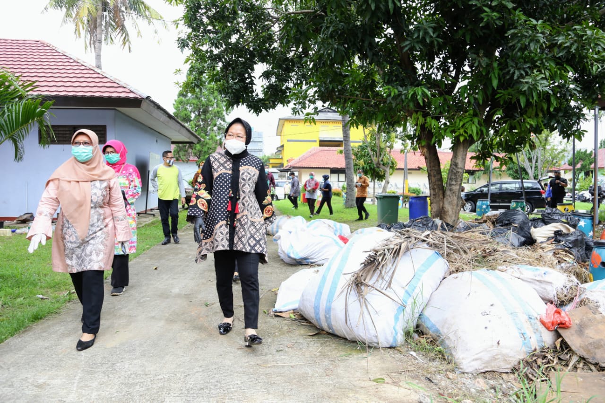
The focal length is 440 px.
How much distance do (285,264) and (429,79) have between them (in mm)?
3332

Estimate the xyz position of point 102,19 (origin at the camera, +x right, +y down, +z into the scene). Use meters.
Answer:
(-9.44, -8.60, 20.58)

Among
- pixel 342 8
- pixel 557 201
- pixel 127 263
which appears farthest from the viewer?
pixel 557 201

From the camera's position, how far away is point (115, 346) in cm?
324

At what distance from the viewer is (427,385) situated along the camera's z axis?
2619 millimetres

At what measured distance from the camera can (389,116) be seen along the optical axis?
6.55 meters

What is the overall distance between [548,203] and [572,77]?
442 inches

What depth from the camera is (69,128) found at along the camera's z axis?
395 inches

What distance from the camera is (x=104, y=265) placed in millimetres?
3348

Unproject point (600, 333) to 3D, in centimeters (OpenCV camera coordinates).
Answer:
(196, 87, 286)

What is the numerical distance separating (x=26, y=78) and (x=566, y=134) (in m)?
10.6

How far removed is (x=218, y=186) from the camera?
3.28m

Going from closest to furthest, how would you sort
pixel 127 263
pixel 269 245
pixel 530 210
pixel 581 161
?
pixel 127 263
pixel 269 245
pixel 530 210
pixel 581 161

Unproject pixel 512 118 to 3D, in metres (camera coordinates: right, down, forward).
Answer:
(2.88, -1.13, 5.98)

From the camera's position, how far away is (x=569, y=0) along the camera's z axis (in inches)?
243

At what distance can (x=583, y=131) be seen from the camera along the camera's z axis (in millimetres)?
6074

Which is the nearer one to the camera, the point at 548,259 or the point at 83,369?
the point at 83,369

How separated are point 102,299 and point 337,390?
1.98 m

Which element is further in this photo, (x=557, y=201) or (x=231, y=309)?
(x=557, y=201)

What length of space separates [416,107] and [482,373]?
4289mm

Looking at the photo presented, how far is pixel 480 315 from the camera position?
2.84 m

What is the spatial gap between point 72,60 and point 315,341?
416 inches
